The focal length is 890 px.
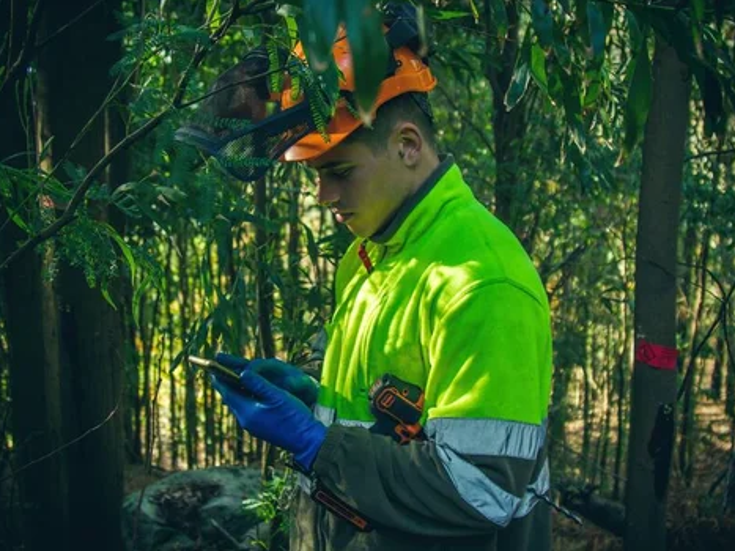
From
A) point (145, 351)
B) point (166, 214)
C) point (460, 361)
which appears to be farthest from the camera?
point (145, 351)

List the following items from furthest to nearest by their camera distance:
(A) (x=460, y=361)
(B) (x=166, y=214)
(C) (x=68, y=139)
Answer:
(B) (x=166, y=214), (C) (x=68, y=139), (A) (x=460, y=361)

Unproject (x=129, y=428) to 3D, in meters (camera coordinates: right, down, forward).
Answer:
(-1.57, 1.01, 5.89)

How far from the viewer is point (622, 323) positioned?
588 centimetres

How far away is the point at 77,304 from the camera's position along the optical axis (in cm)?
325

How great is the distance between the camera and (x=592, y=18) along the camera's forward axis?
1438 millimetres

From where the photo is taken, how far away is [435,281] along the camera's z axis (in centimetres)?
184

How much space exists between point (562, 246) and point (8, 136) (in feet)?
9.55

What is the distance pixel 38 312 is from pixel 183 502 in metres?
1.59

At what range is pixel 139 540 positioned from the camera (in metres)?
4.27

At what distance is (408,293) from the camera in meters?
1.92

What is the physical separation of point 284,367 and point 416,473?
0.80 metres

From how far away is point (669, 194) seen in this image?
3167 mm

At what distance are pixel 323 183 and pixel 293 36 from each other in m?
0.36

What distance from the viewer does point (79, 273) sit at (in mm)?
3249

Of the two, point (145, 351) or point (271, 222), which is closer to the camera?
point (271, 222)

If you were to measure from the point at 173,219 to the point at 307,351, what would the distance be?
1.05 metres

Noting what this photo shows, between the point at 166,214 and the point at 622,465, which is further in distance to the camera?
the point at 622,465

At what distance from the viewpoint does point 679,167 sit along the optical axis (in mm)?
3170

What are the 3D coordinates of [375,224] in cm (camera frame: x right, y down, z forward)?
(2, -12, 210)

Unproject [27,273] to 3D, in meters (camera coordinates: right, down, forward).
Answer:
(-1.22, -0.01, 3.19)

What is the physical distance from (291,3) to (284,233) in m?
3.50

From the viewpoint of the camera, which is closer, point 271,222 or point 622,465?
point 271,222
